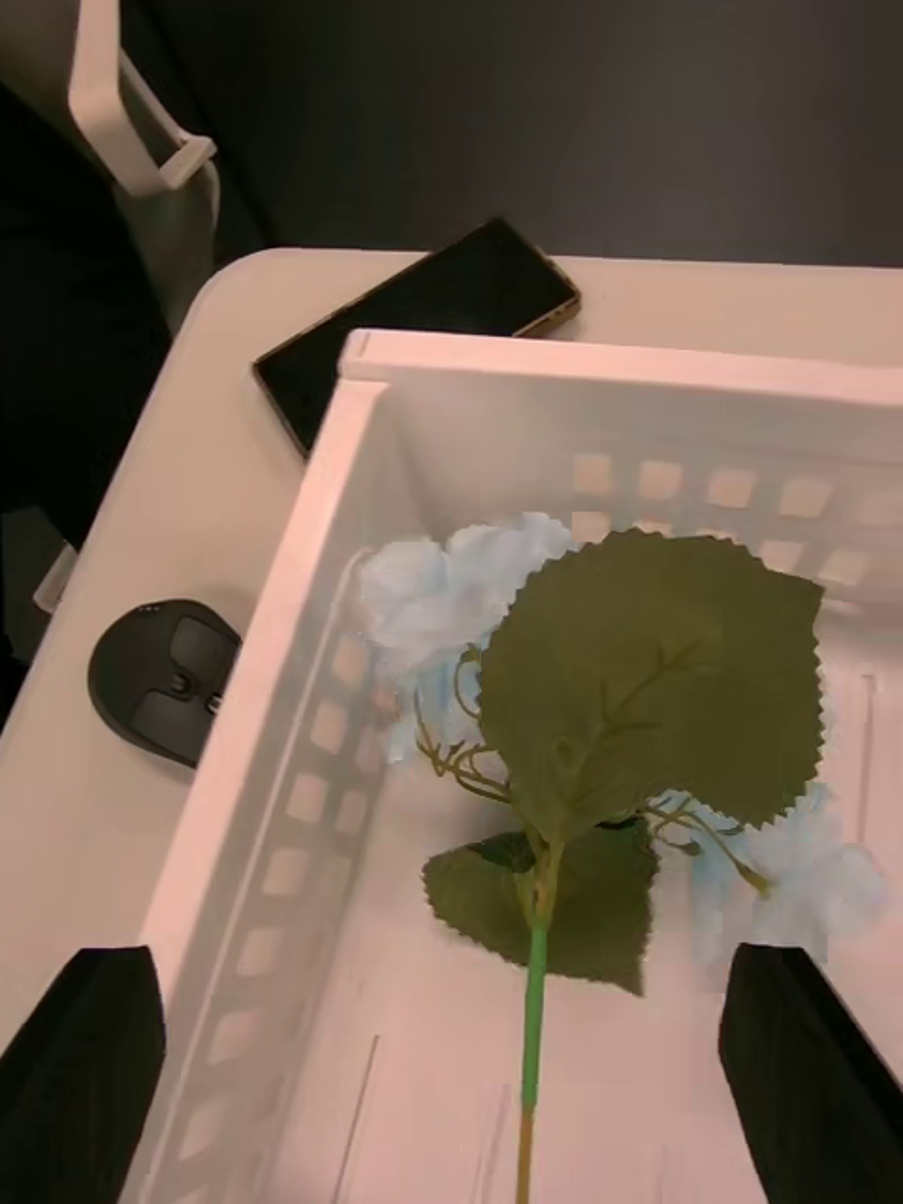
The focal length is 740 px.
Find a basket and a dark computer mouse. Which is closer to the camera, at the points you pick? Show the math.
Basket: pixel (285, 755), depth ≈ 23.7 cm
Dark computer mouse: pixel (166, 676), depth ≈ 32.5 cm
Comparison: 23.7 < 32.5
Answer: basket
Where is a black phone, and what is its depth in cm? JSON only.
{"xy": [437, 292], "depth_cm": 39.1}
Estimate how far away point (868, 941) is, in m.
0.260
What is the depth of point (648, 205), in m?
1.360
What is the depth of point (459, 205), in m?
1.450
